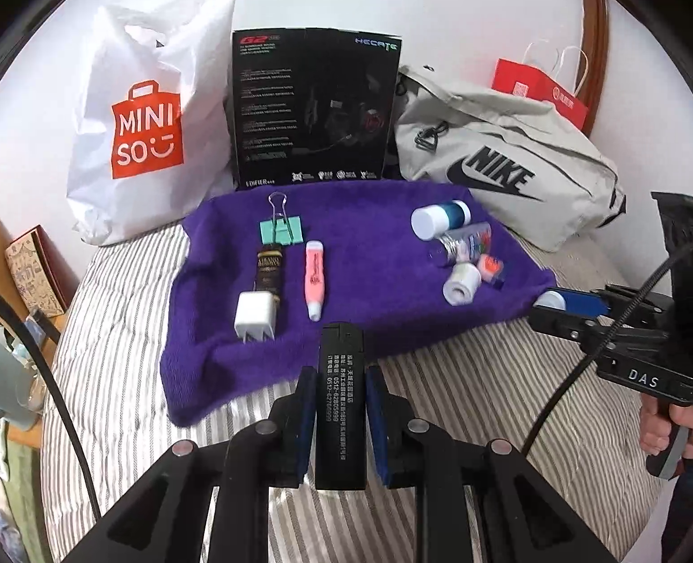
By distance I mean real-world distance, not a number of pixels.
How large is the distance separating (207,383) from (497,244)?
32.4 cm

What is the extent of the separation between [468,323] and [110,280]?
1.223 feet

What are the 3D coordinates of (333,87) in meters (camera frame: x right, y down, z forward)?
(-0.015, -0.247, 0.285)

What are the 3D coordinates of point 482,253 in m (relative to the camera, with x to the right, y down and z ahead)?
(0.150, -0.034, 0.279)

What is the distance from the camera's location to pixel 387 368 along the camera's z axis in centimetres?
19.4

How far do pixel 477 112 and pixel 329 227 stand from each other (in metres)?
0.28

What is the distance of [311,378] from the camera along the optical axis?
0.355 feet

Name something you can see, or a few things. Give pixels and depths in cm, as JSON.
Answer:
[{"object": "black rectangular bar", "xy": [340, 396], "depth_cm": 10.9}, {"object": "purple towel", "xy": [367, 244], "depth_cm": 28.8}]

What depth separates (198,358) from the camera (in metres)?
0.14

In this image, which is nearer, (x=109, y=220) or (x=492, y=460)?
(x=492, y=460)

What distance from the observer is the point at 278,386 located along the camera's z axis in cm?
17.7

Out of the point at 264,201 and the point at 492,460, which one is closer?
the point at 492,460

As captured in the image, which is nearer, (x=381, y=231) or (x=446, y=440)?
(x=446, y=440)

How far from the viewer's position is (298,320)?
21.2 centimetres

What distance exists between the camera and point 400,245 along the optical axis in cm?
29.3

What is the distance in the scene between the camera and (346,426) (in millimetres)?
101

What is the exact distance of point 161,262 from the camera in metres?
0.26

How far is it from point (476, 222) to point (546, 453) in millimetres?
280
